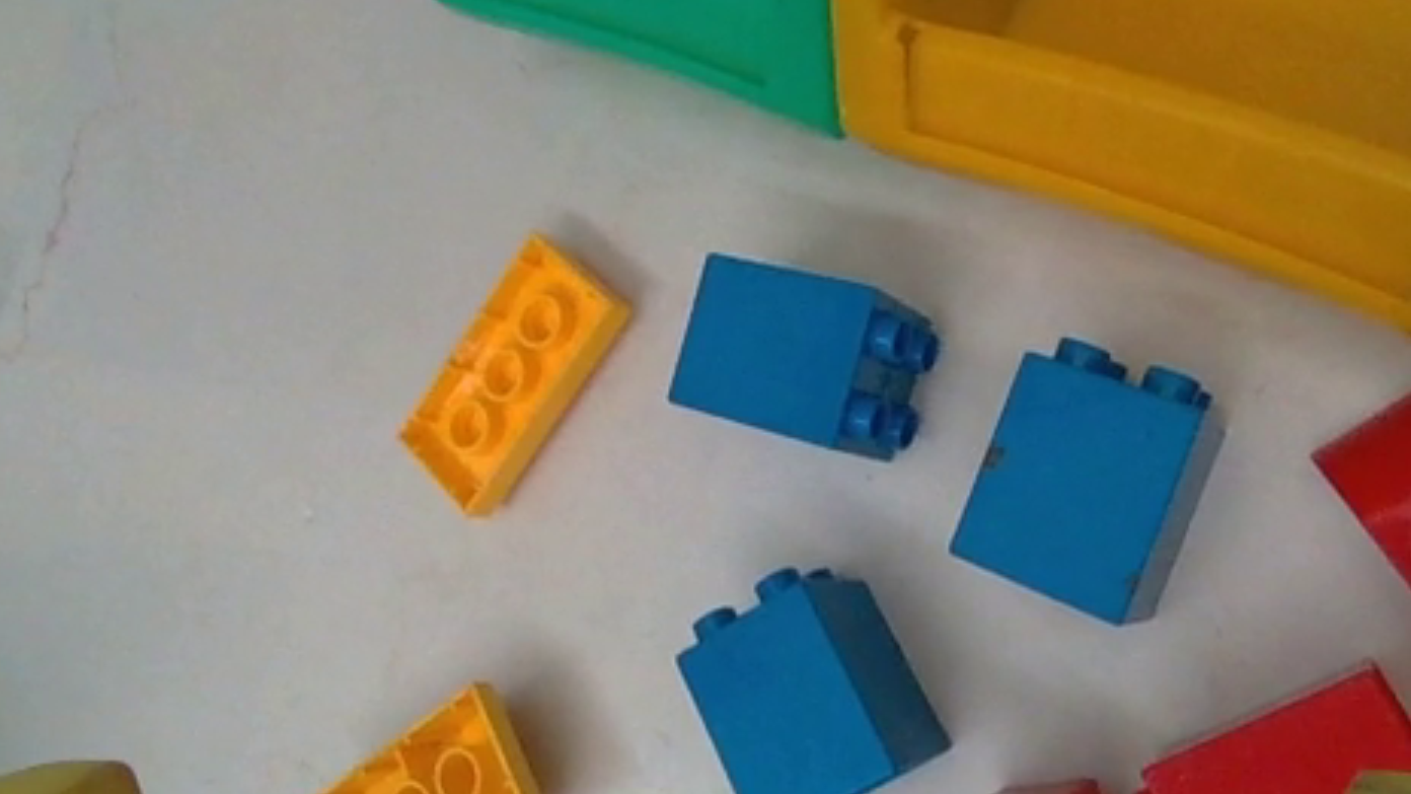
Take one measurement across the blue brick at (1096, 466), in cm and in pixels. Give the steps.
Real size ≈ 3.8 cm
Edge pixels: (1047, 594), (1128, 384)
Size in the image = √((1128 - 1047)² + (594 - 384)²) = 225 px
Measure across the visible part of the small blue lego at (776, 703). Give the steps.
Real size ≈ 4.1 cm
Edge pixels: (710, 737), (895, 645)
Size in the image = √((895 - 710)² + (737 - 645)²) = 207 px
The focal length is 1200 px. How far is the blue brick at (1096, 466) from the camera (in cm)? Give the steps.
Distance from the camera = focal length · real size / size in the image = 1200 · 3.8 / 225 = 20.3 cm
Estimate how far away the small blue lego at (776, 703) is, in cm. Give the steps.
Distance from the camera = focal length · real size / size in the image = 1200 · 4.1 / 207 = 23.8 cm
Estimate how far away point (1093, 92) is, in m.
0.194
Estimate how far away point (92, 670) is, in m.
0.369
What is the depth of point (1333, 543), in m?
0.209
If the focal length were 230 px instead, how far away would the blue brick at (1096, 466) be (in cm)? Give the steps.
Distance from the camera = focal length · real size / size in the image = 230 · 3.8 / 225 = 3.9 cm
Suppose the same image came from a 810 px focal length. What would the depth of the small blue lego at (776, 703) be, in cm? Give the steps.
Distance from the camera = focal length · real size / size in the image = 810 · 4.1 / 207 = 16.0 cm
